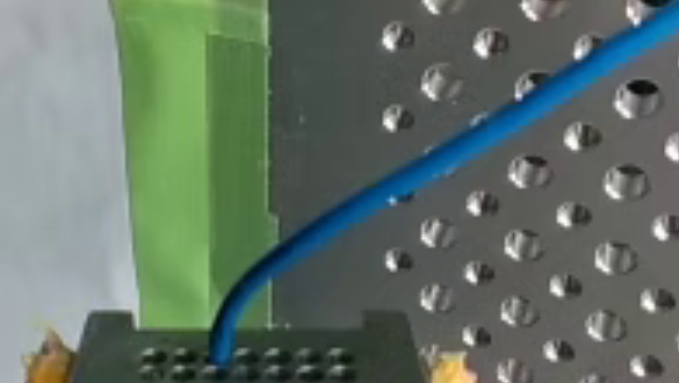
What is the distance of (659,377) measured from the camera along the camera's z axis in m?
0.262

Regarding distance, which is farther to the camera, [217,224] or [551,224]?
[217,224]

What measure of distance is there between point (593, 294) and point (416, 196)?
47mm

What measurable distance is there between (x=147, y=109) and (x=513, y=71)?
9.3 centimetres

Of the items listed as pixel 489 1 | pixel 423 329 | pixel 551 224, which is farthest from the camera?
pixel 423 329

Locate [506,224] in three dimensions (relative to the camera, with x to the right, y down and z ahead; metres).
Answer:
(0.039, 0.008, 0.252)

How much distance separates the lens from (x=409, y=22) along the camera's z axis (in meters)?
0.232

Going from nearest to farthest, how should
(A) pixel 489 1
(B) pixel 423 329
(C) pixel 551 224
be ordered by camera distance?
(A) pixel 489 1, (C) pixel 551 224, (B) pixel 423 329

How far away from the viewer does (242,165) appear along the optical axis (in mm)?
267

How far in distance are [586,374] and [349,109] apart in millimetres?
90

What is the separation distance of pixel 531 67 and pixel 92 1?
4.20 inches

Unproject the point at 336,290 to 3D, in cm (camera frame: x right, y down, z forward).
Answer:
(-0.1, 2.6, 27.9)

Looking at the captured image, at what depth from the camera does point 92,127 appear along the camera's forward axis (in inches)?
10.96

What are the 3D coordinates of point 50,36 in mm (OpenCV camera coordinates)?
(-75, -40, 267)

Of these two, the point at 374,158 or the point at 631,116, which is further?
the point at 374,158

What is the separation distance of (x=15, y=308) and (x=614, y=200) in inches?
7.58

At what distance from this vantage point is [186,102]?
0.858 ft

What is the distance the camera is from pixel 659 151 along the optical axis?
0.231 meters

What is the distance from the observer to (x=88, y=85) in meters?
0.271

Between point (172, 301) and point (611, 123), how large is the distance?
0.135m

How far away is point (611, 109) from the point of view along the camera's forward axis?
0.752ft

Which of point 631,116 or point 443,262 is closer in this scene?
point 631,116

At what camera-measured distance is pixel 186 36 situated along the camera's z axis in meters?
0.251
